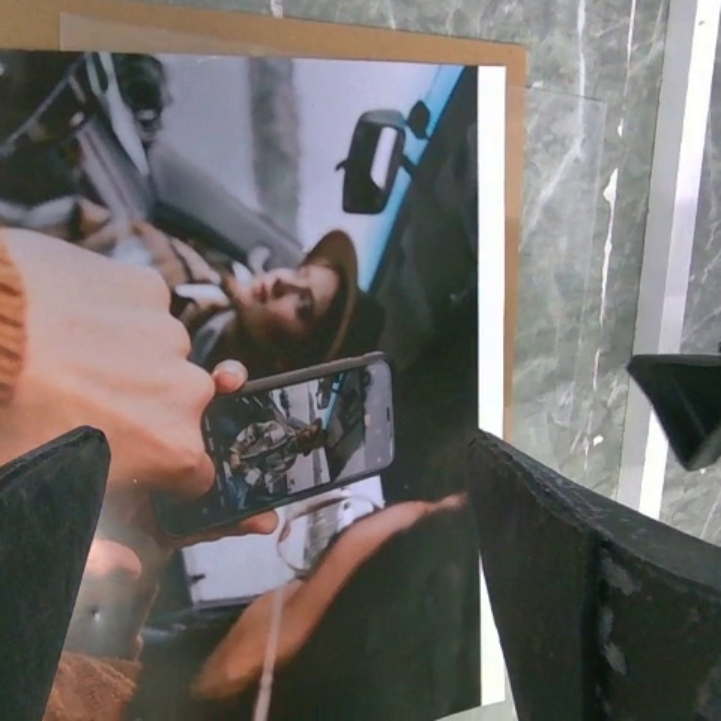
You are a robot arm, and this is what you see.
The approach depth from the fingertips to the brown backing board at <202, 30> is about 9 in.
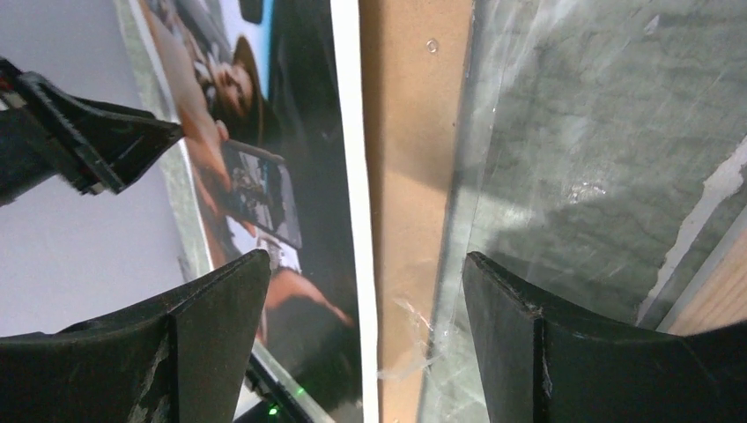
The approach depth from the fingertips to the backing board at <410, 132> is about 2 in.
